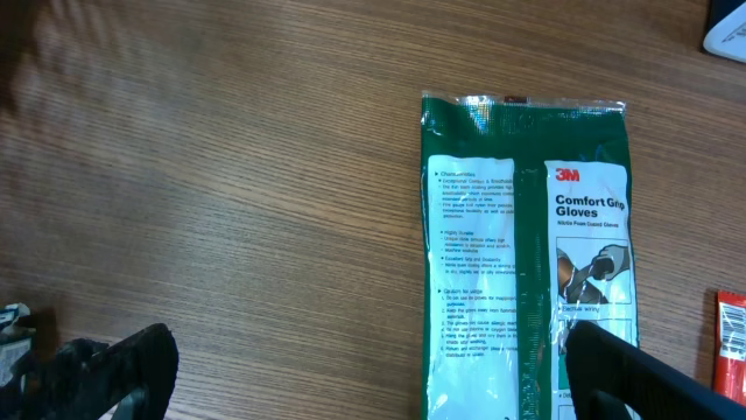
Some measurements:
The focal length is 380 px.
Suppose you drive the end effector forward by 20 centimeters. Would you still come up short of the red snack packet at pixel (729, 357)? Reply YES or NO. NO
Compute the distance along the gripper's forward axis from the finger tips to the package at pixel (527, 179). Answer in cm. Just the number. 14.5
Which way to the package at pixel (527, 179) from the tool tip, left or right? right
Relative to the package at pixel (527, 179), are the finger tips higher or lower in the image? lower
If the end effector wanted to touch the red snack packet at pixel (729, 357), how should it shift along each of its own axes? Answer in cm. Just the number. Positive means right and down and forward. (21.8, 10.9, 9.7)
